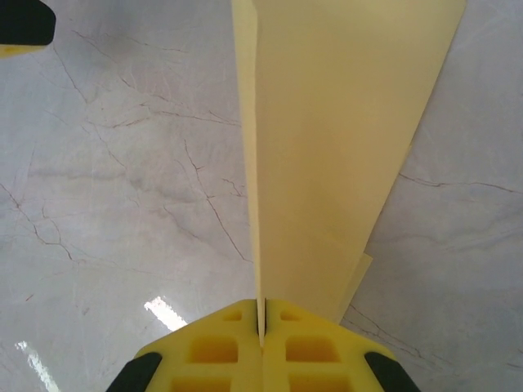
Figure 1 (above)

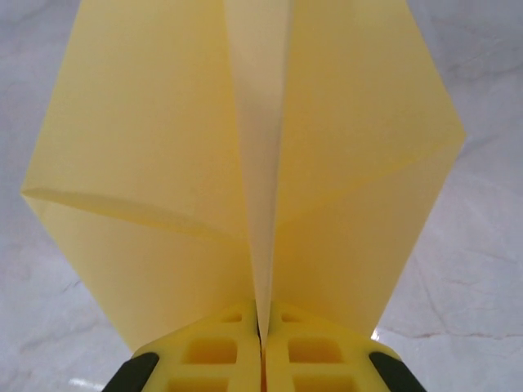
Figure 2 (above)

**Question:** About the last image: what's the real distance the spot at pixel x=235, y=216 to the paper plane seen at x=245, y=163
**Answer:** distance from the spot at pixel x=235, y=216 to the paper plane seen at x=245, y=163 is roughly 0.015 m

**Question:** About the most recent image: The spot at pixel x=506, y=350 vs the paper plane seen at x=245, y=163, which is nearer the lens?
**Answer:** Looking at the spot at pixel x=506, y=350 and the paper plane seen at x=245, y=163, the camera sits closer to the paper plane seen at x=245, y=163.

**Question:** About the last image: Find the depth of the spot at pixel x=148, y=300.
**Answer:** The spot at pixel x=148, y=300 lies at roughly 0.096 m from the camera.

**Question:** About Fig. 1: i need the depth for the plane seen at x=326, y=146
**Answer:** The camera sees the plane seen at x=326, y=146 at a depth of 0.122 m.

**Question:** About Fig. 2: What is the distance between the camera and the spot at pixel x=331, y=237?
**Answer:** The estimated depth of the spot at pixel x=331, y=237 from the camera is 0.095 m.

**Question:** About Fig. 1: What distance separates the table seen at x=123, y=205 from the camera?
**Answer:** The camera sees the table seen at x=123, y=205 at a depth of 0.150 m.

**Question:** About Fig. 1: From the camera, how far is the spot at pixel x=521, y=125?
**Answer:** The spot at pixel x=521, y=125 has a depth from the camera of 0.105 m.

